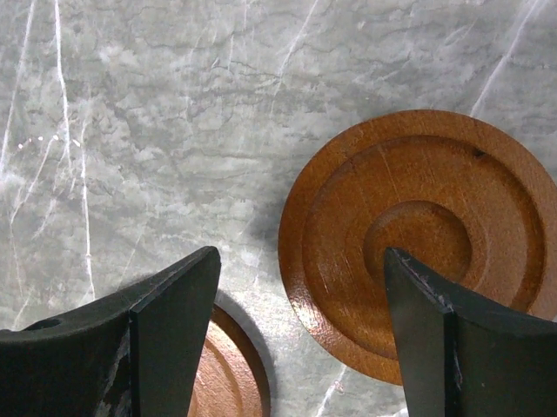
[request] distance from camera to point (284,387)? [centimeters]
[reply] Point (284,387) has a depth from the camera of 17.7 centimetres.
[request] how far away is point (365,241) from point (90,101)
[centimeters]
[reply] Going straight from point (90,101) to point (365,241) covers 14.4 centimetres.
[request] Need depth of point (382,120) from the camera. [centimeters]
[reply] Point (382,120) appears at a camera distance of 13.7 centimetres.
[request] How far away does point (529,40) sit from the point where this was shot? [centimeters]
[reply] From the viewpoint of this photo, point (529,40) is 12.8 centimetres away.
